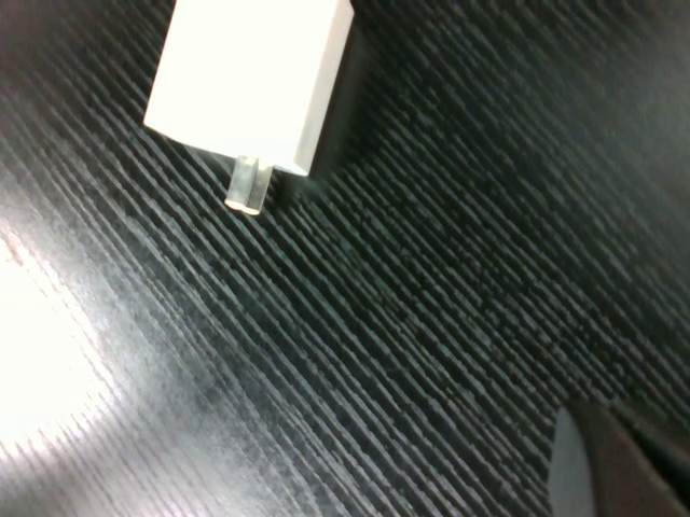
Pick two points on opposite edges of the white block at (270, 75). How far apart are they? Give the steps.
Actual span ≈ 4.9 cm
Endpoints: (164, 46), (331, 92)
Apparent span = √((331 - 164)² + (92 - 46)²) = 173 px
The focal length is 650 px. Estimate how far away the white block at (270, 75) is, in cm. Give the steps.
Depth = focal length · actual span / apparent span = 650 · 4.9 / 173 = 18.4 cm
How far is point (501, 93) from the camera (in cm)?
18.9
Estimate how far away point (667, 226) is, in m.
0.179
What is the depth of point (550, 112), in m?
0.187
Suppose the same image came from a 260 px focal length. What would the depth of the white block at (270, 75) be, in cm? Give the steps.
Depth = focal length · actual span / apparent span = 260 · 4.9 / 173 = 7.4 cm
